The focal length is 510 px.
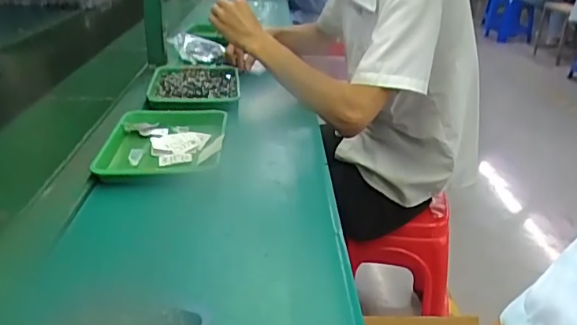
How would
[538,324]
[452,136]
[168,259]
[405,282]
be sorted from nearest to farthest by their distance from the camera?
[538,324]
[168,259]
[452,136]
[405,282]

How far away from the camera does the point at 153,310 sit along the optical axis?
2.244ft

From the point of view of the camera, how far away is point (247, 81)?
104.2 centimetres

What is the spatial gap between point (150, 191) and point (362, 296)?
1.182 meters

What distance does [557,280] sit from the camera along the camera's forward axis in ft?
0.958

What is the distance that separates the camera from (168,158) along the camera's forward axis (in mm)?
723

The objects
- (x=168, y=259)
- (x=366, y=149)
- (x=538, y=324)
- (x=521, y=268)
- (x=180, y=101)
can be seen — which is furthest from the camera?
(x=521, y=268)

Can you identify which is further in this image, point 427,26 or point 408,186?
point 408,186

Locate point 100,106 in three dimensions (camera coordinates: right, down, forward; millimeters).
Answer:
(-348, -104, 951)

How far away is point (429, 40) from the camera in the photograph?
36.03 inches

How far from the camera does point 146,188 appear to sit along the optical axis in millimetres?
632

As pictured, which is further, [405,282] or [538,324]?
[405,282]

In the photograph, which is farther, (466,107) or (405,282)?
(405,282)

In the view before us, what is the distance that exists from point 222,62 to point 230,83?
0.516 feet

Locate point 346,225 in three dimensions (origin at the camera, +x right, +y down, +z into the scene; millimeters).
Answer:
(134, 144, 1186)

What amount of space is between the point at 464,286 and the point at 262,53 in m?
1.196

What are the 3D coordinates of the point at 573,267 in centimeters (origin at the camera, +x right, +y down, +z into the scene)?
(15.7, 5.8, 28.4)

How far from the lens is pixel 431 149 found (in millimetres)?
1075

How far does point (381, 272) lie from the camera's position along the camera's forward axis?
1618 mm

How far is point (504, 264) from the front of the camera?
182.4cm

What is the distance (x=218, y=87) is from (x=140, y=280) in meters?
0.428

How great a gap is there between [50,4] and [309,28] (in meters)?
1.180
